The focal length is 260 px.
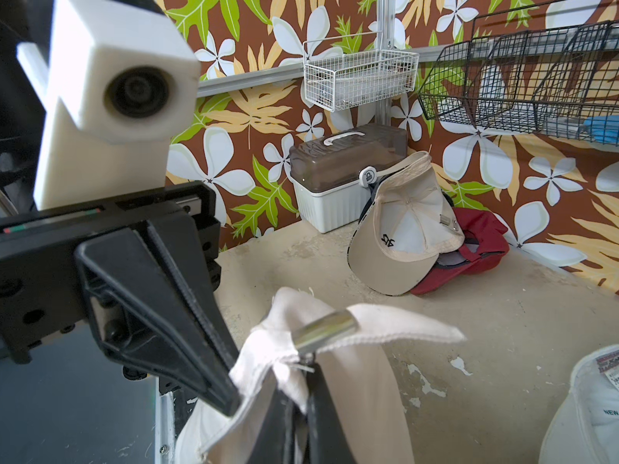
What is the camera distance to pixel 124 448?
1.253ft

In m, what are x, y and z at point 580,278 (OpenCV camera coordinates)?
(0.561, 0.089, 0.566)

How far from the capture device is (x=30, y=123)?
124 millimetres

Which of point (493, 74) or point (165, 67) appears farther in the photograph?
point (493, 74)

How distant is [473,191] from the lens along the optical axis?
72.1 cm

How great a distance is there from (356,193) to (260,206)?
1.000 feet

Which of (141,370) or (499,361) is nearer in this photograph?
(141,370)

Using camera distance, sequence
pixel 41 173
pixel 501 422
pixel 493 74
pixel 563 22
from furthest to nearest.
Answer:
pixel 493 74 > pixel 563 22 > pixel 501 422 > pixel 41 173

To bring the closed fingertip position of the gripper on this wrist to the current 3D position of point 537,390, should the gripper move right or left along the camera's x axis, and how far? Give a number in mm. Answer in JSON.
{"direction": "right", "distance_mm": 332}

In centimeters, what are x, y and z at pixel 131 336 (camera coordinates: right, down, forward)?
(-8.5, 4.7, 12.0)

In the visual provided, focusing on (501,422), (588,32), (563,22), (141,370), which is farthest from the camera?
(563,22)

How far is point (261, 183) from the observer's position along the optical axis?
0.801 m

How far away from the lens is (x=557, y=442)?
0.314 meters

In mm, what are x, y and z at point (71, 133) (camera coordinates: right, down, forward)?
(-84, -32, 87)

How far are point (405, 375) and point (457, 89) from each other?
0.625 m

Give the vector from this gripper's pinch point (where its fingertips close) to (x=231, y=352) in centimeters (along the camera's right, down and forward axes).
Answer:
(-2.7, -0.7, 0.5)

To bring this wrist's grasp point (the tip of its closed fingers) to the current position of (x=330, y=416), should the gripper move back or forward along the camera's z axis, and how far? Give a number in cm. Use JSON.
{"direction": "back", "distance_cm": 2.6}

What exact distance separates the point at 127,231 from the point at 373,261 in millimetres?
515

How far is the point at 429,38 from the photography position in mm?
675

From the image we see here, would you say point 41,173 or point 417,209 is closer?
point 41,173

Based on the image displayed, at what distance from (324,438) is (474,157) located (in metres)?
0.785

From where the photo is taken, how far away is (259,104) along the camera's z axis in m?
0.702

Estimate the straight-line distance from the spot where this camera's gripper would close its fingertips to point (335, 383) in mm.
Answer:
16

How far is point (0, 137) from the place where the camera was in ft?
0.397

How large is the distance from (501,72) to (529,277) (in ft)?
1.332

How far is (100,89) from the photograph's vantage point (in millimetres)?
69

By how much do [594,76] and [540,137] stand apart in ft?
0.374
